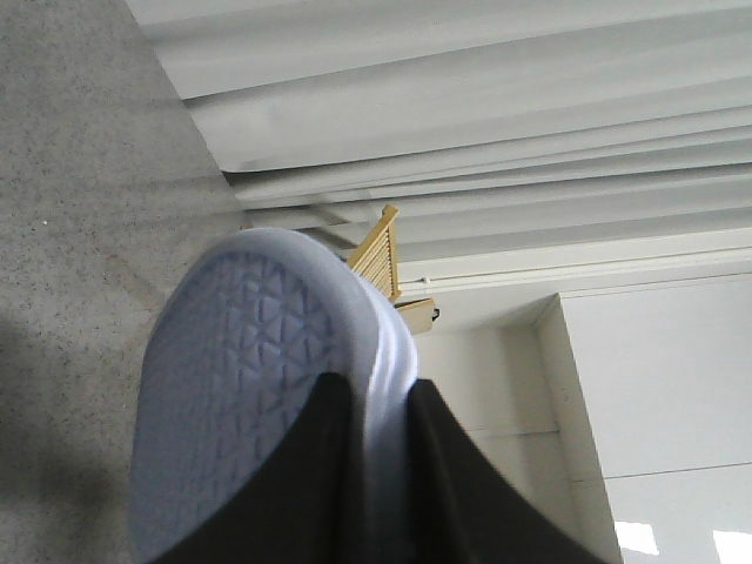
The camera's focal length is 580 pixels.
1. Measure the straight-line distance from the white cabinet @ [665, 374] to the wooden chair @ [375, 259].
roughly 95.3 centimetres
